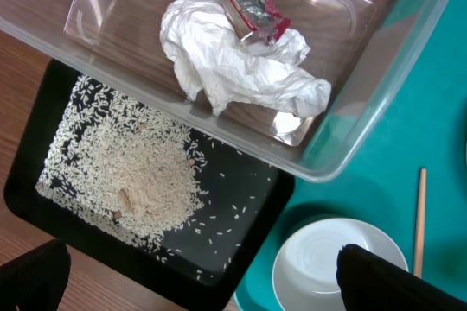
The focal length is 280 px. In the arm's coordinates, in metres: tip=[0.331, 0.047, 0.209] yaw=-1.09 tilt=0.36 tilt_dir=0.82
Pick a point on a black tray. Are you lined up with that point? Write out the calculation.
Black tray: pixel (205, 294)
Going straight down, the gripper lands at: (228, 163)
Error right in the image: about -0.023 m
Error up in the image: about -0.153 m
Image right, in the arm's axes = (cos(yaw), sin(yaw)) = (cos(-1.09), sin(-1.09)) = (0.462, -0.887)
Image up, in the arm's axes = (-sin(yaw), cos(yaw)) = (0.887, 0.462)
Move = error right * image right + error up * image up = -0.023 * (0.462, -0.887) + (-0.153) * (0.887, 0.462) = (-0.146, -0.050) m
Goal = tip + move = (0.331, 0.047) + (-0.146, -0.050) = (0.185, -0.003) m
Distance to move = sqrt((-0.146)^2 + (-0.050)^2) = 0.154 m
Lined up (within 0.02 m)? 0.154 >= 0.02, so no
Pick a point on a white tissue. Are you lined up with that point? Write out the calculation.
White tissue: pixel (251, 73)
Going straight down, the gripper lands at: (228, 163)
Error right in the image: about 0.020 m
Error up in the image: about 0.086 m
Image right, in the arm's axes = (cos(yaw), sin(yaw)) = (cos(-1.09), sin(-1.09)) = (0.462, -0.887)
Image up, in the arm's axes = (-sin(yaw), cos(yaw)) = (0.887, 0.462)
Move = error right * image right + error up * image up = 0.020 * (0.462, -0.887) + 0.086 * (0.887, 0.462) = (0.086, 0.022) m
Goal = tip + move = (0.331, 0.047) + (0.086, 0.022) = (0.417, 0.069) m
Distance to move = sqrt(0.086^2 + 0.022^2) = 0.089 m
Lined up (within 0.02 m)? 0.089 >= 0.02, so no
